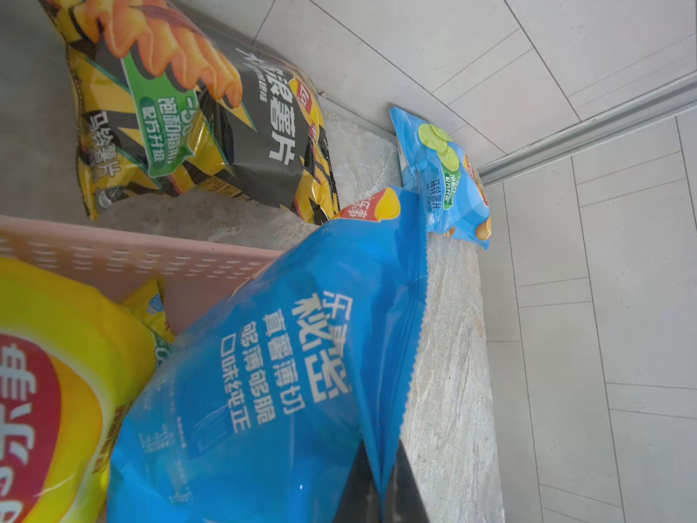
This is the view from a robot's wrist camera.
<question>What vertical correction in the tool frame aligns the tool tip with the black-and-yellow bag at <223, 129>? (Unit: cm) Round it.</question>
<answer>Roughly 8 cm up.</answer>
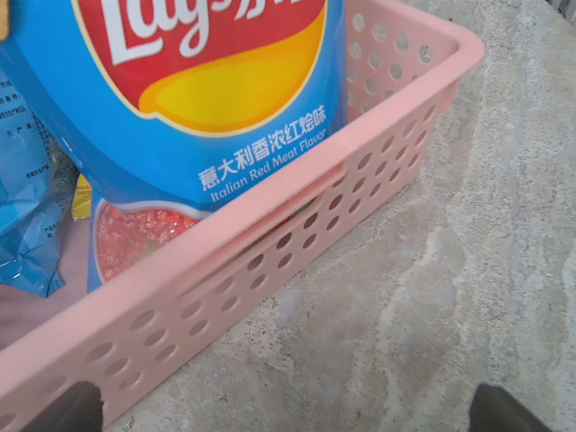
<question>What vertical correction in the tool frame aligns the tool tip with the blue bag at <204, 12>? (Unit: cm) Round it.</question>
<answer>Roughly 8 cm up.</answer>
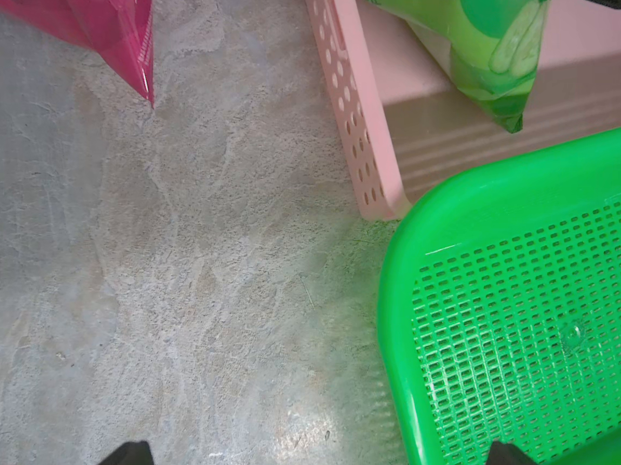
<question>What vertical correction in the tool frame aligns the tool tip with the green bag at <479, 12>? (Unit: cm) Round it.</question>
<answer>Roughly 10 cm up.</answer>
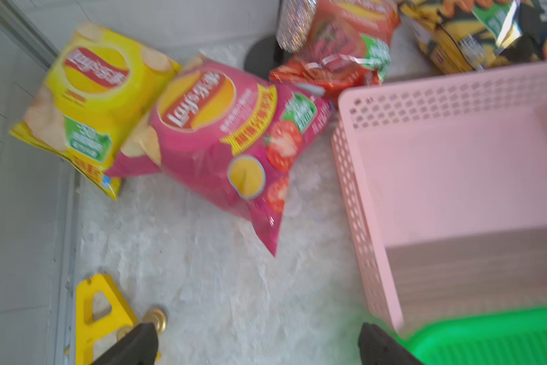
<question>What vertical correction in the tool frame aligns the tool tip with the magenta bag at <225, 143>? (Unit: cm) Round it.</question>
<answer>Roughly 4 cm up.</answer>
